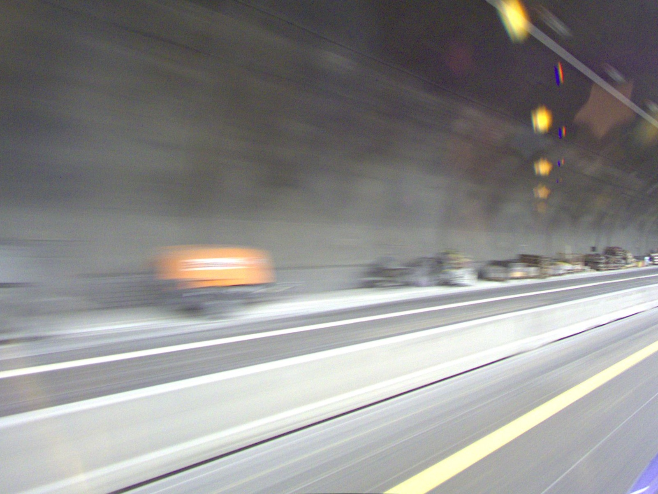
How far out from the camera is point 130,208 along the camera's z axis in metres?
9.39

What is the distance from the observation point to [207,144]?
9.94m

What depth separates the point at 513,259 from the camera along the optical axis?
64.8 ft

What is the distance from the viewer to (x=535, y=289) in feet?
45.5

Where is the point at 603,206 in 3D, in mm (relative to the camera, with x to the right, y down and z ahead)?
(17845, -2557, 25579)

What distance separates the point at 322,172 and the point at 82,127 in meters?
6.04

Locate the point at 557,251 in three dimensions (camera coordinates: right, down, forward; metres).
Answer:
(13.18, 0.24, 22.89)

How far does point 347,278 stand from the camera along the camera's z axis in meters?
13.1

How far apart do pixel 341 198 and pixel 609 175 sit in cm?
1902

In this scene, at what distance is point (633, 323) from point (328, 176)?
8313mm

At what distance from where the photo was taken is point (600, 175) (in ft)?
73.5

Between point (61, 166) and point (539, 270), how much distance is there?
709 inches

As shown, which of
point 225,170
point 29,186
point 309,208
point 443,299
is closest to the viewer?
point 29,186

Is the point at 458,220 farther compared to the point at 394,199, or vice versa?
the point at 458,220

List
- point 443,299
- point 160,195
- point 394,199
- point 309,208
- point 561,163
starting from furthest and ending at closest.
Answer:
1. point 561,163
2. point 394,199
3. point 309,208
4. point 443,299
5. point 160,195

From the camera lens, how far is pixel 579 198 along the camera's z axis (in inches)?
910

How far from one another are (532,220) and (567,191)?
3088 millimetres

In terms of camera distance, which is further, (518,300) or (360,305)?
(518,300)

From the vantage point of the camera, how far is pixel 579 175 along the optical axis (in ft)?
69.3

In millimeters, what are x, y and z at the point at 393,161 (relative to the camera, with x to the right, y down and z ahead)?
(2185, -2743, 13560)

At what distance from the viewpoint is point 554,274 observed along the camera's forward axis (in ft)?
63.6

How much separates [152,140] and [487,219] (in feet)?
47.2

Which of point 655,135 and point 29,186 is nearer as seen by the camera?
point 29,186
